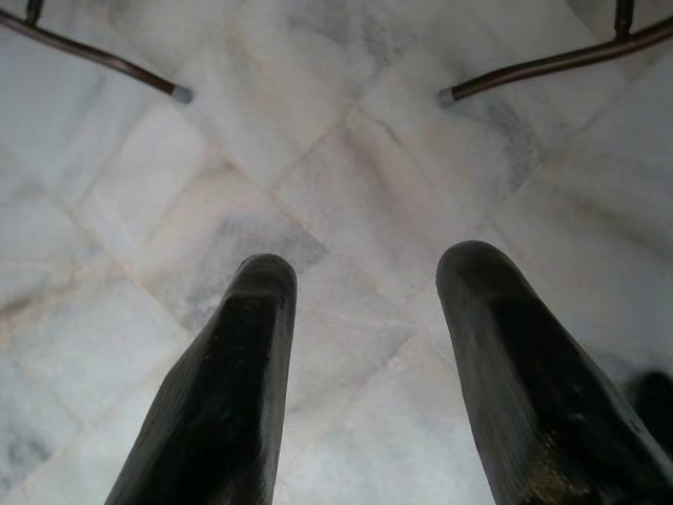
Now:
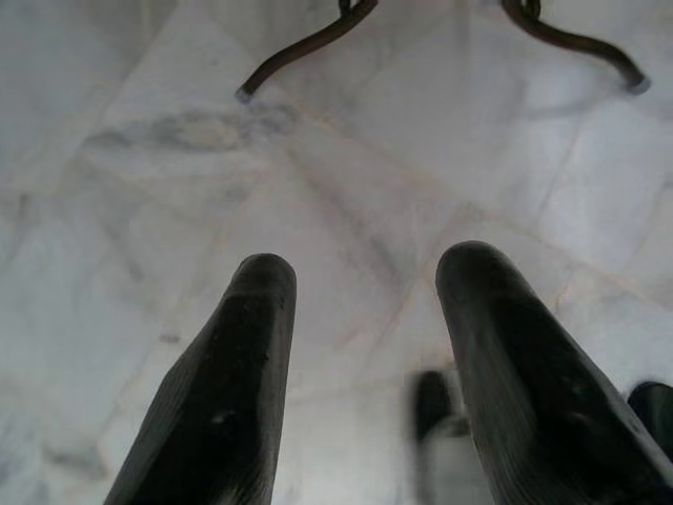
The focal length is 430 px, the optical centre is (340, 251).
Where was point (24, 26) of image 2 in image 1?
out of view
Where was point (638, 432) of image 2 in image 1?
on the gripper
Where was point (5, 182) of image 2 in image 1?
out of view
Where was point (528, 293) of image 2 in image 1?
on the gripper
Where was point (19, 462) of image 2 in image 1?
out of view
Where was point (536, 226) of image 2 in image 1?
hidden
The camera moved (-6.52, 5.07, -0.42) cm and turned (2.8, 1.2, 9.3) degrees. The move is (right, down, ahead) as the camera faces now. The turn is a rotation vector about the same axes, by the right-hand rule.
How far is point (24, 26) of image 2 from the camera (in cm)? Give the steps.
Same point in image 1: out of view, so can't triangulate
Depth by eye ≈ 85.8 cm
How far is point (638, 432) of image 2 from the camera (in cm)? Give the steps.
Same point in image 1: it moves with the camera, so can't triangulate
Depth by eye ≈ 6.5 cm
